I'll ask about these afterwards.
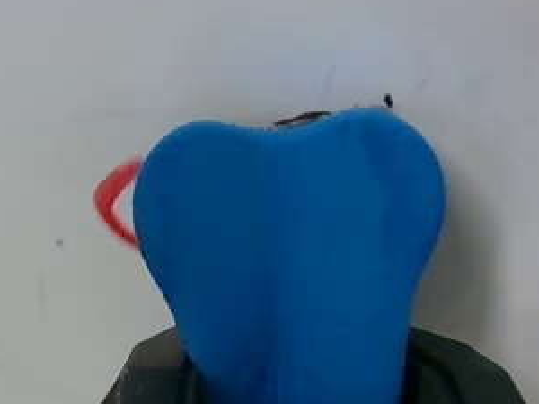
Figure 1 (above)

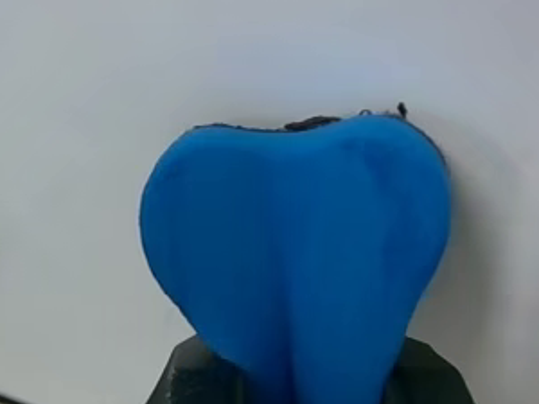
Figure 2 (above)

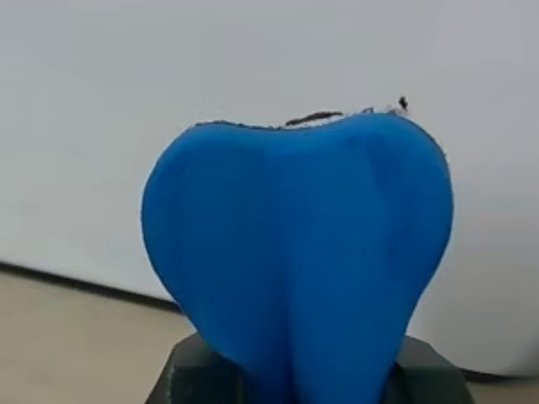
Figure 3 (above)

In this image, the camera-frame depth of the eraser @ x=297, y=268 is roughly seven centimetres.
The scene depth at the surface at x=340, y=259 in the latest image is seven centimetres.
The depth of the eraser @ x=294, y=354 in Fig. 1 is eight centimetres.
